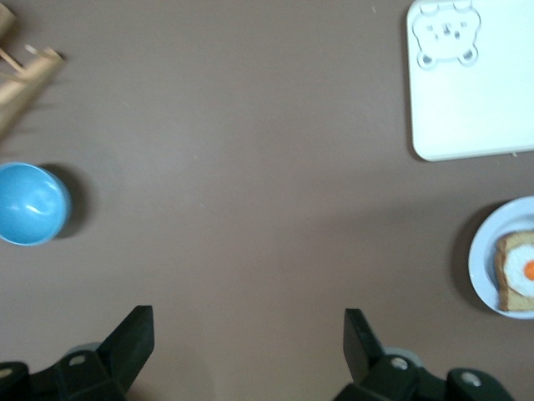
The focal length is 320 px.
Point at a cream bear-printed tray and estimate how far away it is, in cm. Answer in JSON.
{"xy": [470, 48], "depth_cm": 54.5}
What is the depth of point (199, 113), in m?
0.556
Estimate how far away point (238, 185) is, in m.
0.572
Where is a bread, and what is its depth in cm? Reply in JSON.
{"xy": [511, 300], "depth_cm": 55.6}
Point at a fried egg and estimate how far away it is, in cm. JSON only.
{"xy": [518, 269], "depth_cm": 55.5}
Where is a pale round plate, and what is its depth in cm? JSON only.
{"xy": [514, 216], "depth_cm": 55.7}
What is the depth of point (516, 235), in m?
0.570
